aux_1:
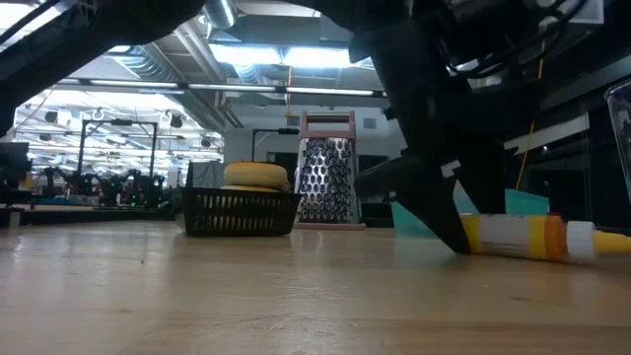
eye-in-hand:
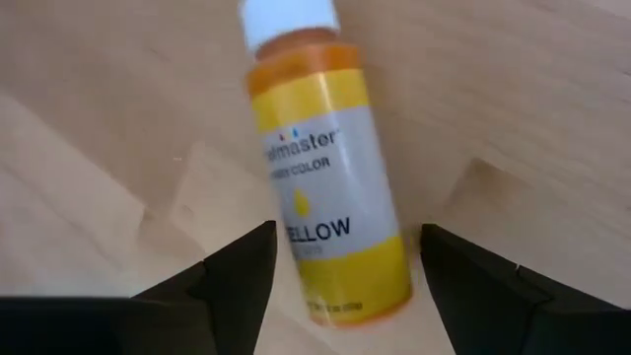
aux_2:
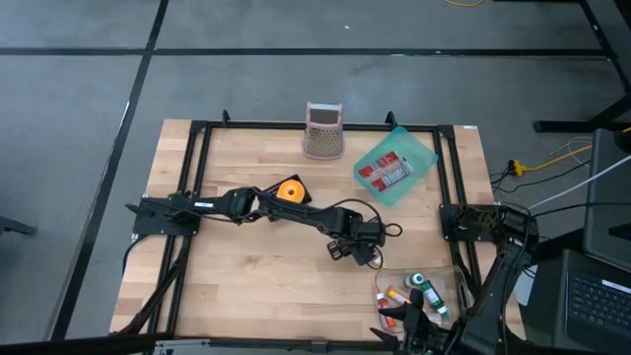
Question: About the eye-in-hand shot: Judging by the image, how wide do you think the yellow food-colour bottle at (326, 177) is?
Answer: 2.9 cm.

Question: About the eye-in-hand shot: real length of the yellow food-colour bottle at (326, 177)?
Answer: 7.5 cm.

